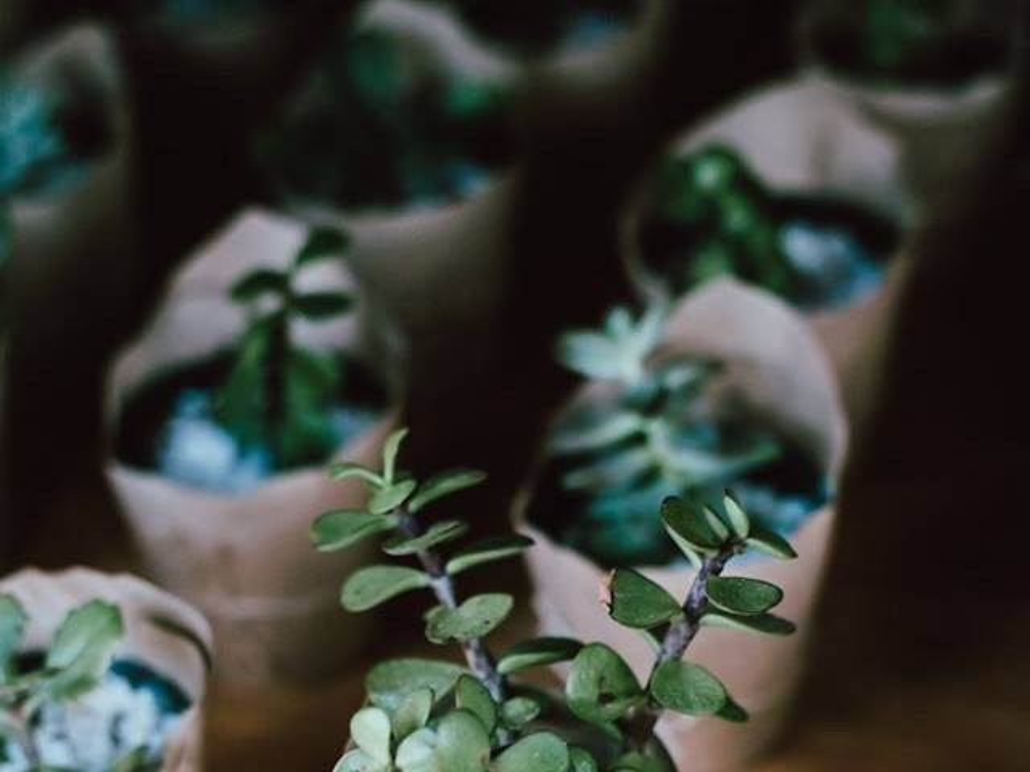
As for the plant stem at (679,639) and the kraft paper wrapper at (267,518), the farther away is the kraft paper wrapper.
The breadth of the potted succulent at (251,441) is about 5.5 cm.
The real-world width of the kraft paper wrapper at (267,518) is close to 5.3 cm.
The estimated width of the young shoot at (284,367) is 2.2 cm.
Measured across, the plant stem at (679,639) comes to 0.4 cm.
The depth of the young shoot at (284,367) is 51.0 cm.
